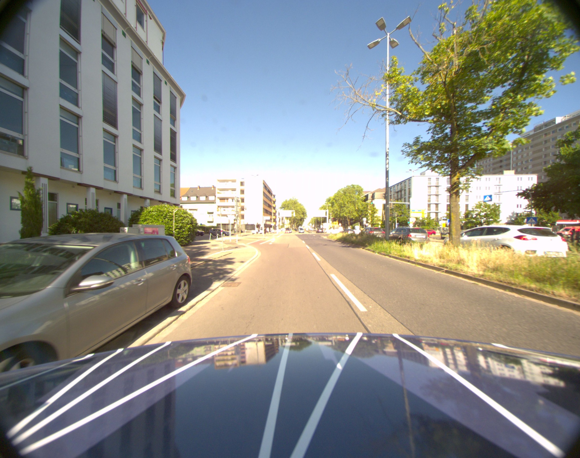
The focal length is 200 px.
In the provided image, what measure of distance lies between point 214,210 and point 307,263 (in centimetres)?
6396

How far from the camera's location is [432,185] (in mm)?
64281

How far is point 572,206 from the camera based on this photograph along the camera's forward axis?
25437 mm

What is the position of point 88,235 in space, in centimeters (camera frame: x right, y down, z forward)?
(-838, 16, 841)

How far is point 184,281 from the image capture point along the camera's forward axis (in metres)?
4.30

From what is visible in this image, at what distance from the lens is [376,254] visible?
38.5 ft

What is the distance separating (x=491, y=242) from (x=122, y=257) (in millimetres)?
11832

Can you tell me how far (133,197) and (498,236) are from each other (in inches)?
900

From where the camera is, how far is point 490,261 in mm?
6019

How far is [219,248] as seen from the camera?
16.2 metres

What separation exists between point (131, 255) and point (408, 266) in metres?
9.20

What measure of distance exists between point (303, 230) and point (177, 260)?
6655 centimetres

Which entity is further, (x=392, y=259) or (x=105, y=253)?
(x=392, y=259)

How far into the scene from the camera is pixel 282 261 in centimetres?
1048

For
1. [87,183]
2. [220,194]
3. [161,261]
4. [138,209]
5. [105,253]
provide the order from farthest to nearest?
[220,194] > [138,209] > [87,183] > [161,261] > [105,253]

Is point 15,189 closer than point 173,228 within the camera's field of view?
Yes

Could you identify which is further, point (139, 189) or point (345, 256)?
point (139, 189)

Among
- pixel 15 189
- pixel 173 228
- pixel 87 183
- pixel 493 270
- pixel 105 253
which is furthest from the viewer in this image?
pixel 173 228

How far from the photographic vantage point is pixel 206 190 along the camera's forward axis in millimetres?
72287

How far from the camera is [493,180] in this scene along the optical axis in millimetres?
63279

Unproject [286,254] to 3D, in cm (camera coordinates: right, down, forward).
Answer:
(-30, 151, 1323)

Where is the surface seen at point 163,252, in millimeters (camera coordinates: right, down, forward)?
(-2406, 402, 3835)

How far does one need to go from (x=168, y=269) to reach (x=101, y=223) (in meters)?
8.18
